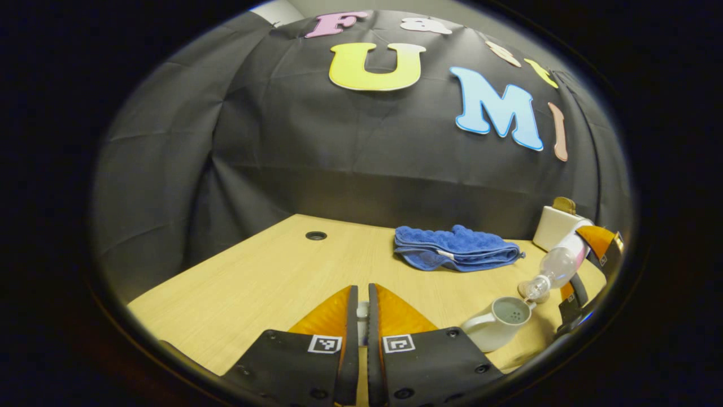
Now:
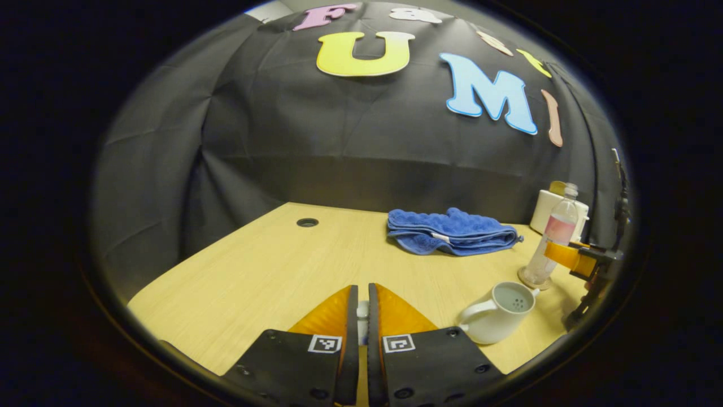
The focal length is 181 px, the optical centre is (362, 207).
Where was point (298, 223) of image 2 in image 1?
[307, 235]
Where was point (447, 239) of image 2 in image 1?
[452, 256]
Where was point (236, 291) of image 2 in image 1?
[246, 301]
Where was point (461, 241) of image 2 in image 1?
[465, 258]
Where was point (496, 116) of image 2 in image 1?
[503, 133]
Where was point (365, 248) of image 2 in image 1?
[372, 263]
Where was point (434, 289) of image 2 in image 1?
[438, 304]
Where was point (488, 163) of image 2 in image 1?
[494, 180]
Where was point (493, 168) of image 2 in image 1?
[499, 185]
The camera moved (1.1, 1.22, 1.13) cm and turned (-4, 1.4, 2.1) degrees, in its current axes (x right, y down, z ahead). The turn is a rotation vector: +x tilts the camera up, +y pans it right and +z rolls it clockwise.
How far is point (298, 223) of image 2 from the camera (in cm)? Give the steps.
In image 1: (307, 235)
Lens distortion: small
Corrected for the turn = (307, 235) rotated by (4, -1.4, -2.1) degrees = (303, 224)
Parallax in x = 303 - 298 = 5 px, too small to triangulate
Depth ~ 46.6 cm
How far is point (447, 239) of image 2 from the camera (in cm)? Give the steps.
In image 1: (452, 256)
Lens distortion: too large to triangulate
Depth ~ 33.9 cm
